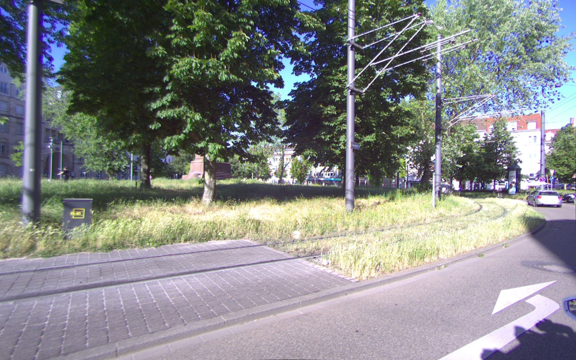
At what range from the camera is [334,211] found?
11174 millimetres

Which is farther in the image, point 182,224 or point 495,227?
point 495,227

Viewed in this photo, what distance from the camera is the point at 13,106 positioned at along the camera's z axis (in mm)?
59325

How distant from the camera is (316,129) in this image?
45.0 ft

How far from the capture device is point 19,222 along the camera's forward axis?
20.6 ft

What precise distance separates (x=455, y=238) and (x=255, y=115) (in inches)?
385

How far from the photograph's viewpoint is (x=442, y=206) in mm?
15845

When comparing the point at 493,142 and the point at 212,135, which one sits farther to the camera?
the point at 493,142

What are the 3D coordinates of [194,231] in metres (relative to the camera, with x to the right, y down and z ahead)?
(-2.41, 1.20, 7.48)

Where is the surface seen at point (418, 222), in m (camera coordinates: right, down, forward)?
(4.91, 1.46, 11.29)

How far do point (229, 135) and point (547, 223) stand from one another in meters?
13.3

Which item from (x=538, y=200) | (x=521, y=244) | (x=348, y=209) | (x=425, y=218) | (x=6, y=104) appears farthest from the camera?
(x=6, y=104)

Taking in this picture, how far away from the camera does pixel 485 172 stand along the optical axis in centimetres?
5635

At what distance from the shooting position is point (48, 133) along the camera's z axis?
221ft

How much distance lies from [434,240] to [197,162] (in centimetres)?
3511

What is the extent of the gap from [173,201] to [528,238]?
1178 centimetres

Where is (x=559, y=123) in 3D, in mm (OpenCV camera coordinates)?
(58937, -12259, 64597)

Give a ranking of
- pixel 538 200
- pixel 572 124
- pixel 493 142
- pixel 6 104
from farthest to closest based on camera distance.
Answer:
pixel 572 124 > pixel 6 104 > pixel 493 142 > pixel 538 200

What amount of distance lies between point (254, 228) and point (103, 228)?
3.70 metres

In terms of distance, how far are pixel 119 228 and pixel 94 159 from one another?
167ft

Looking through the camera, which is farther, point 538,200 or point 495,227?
point 538,200

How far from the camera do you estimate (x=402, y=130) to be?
16.4 metres

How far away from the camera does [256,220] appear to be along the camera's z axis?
29.4 feet
